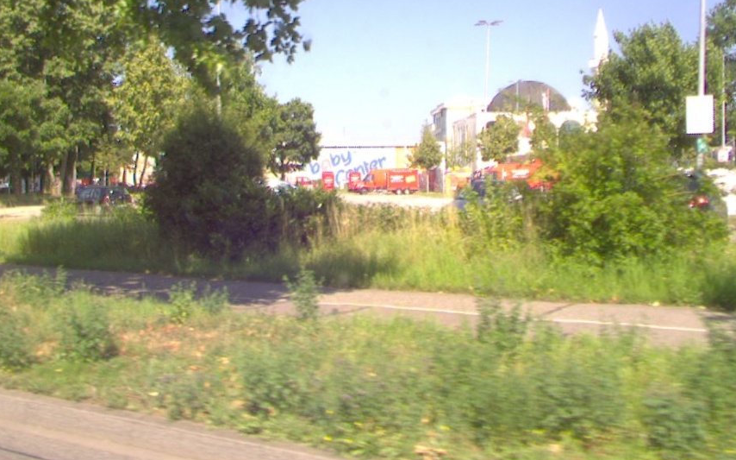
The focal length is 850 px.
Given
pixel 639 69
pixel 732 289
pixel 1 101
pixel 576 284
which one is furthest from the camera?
pixel 1 101

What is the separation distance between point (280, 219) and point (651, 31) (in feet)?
70.7

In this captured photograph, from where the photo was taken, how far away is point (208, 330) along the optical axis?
7.94m

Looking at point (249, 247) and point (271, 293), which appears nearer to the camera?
point (271, 293)

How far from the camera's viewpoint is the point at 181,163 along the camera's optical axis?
17509 millimetres

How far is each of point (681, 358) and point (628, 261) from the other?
5799 millimetres

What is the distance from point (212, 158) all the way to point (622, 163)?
8.40 m

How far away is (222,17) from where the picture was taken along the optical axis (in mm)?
9556

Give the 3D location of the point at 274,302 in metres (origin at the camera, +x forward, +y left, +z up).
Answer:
(11.57, 1.30, -0.96)

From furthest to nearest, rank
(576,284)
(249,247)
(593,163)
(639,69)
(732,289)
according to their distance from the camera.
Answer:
(639,69) > (249,247) > (593,163) > (576,284) > (732,289)

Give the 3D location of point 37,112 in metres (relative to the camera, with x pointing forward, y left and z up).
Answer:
(66.91, 26.91, 9.17)

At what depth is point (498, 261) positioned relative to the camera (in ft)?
43.3

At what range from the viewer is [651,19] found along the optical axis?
106ft

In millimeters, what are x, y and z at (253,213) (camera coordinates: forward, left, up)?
(16325, 2230, 303)

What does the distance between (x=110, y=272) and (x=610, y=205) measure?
29.5 ft

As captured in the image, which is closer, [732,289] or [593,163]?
[732,289]

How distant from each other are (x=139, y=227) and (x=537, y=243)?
28.7 ft

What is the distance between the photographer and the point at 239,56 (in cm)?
974

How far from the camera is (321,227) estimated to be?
16.2 meters

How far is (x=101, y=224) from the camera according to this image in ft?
62.3

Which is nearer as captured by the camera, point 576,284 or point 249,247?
point 576,284

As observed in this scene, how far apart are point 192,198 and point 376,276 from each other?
18.2 ft

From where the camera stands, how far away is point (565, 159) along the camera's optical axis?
1360cm
